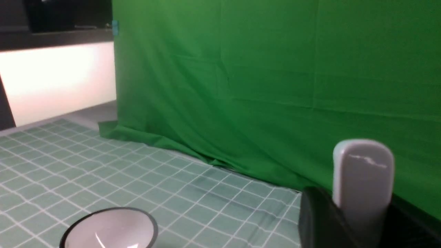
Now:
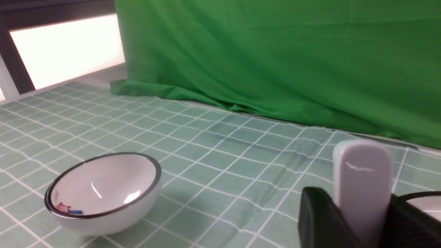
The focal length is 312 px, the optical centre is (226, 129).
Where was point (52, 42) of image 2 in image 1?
[35, 68]
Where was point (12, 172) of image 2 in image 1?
[12, 215]
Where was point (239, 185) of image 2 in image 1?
[219, 241]
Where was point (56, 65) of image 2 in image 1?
[36, 91]
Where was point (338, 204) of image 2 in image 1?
on the gripper
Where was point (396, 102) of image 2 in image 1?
hidden
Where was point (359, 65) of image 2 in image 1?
[320, 142]
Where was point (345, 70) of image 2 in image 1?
[309, 145]
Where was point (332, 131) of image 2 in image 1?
[296, 193]
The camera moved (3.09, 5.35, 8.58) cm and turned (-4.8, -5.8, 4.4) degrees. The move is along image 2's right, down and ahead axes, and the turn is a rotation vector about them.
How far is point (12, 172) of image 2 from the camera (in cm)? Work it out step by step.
Same point in image 1: (12, 215)
Lens distortion: small
Without the rotation = (12, 215) rotated by (4.8, 5.8, -4.4) degrees = (65, 197)
Shift in x = 65 - 12 = 53 px
Pixels from centre = 65 - 226 = -161 px
Depth = (focal length · move right - pixels from centre · move ahead) / shift = (312 · 3.09 - (-161) · 8.58) / 53 = (964.08 - (-1381.38)) / 53 = 2345.46 / 53 = 44.3 cm
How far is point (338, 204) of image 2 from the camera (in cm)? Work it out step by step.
Same point in image 1: it moves with the camera, so can't triangulate
Depth ≈ 10.3 cm
